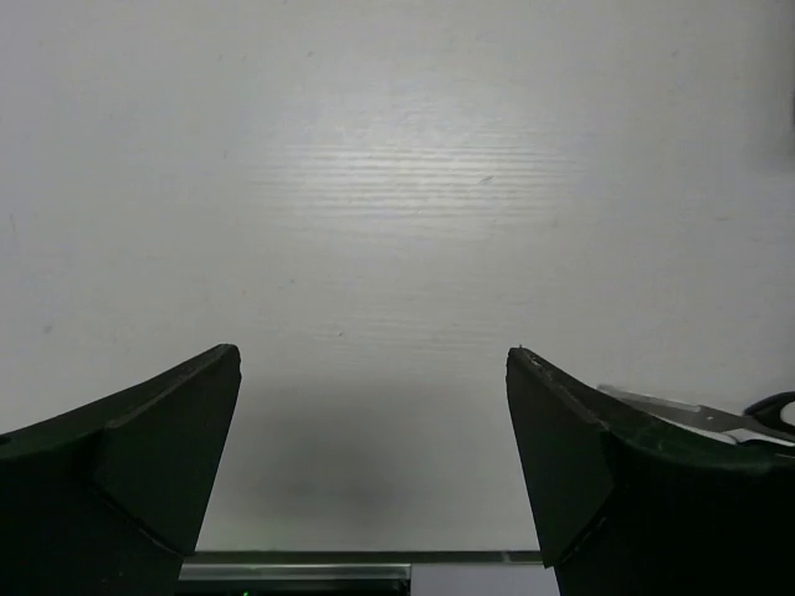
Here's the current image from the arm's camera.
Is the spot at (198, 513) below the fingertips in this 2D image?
Yes.
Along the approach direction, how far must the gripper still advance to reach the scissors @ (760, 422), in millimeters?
Around 50 mm forward.
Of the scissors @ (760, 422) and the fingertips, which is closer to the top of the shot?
The fingertips are closer to the top edge than the scissors @ (760, 422).
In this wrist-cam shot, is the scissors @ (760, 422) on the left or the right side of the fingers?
That's right.
